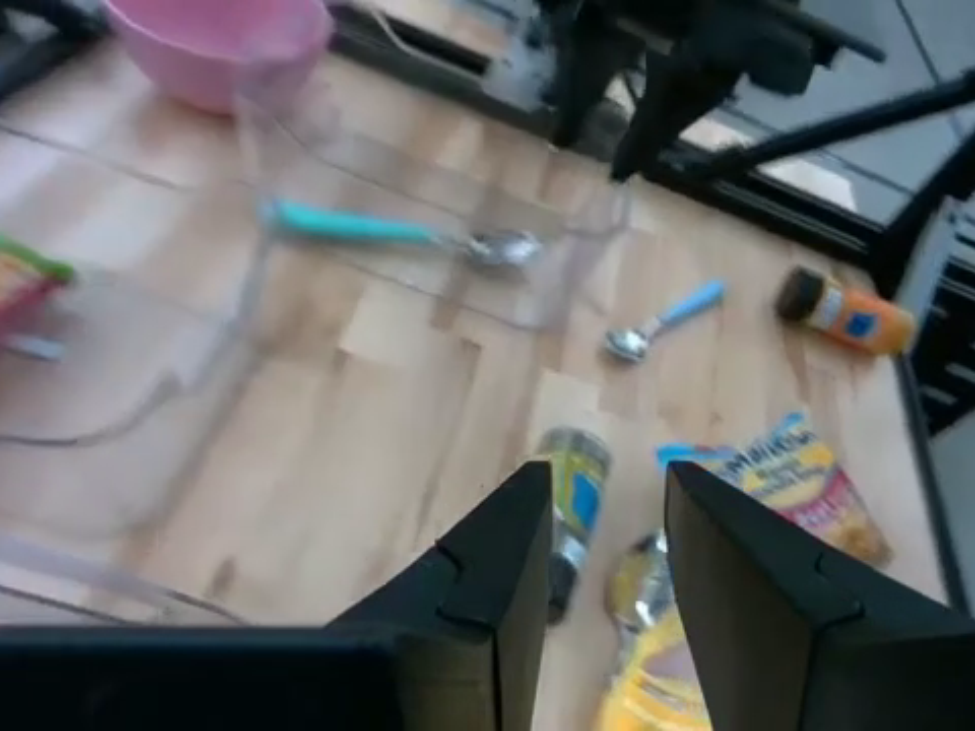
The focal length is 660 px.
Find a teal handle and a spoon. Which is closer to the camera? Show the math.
Teal handle: at (319, 222), depth ≈ 45.8 cm
Spoon: at (496, 250), depth ≈ 52.0 cm
Depths: 45.8 < 52.0
Closer to the camera: teal handle
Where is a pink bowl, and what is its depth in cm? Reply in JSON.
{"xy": [193, 70], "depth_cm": 44.9}
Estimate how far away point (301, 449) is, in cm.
36.7
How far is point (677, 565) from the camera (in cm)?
9.7
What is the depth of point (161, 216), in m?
0.434
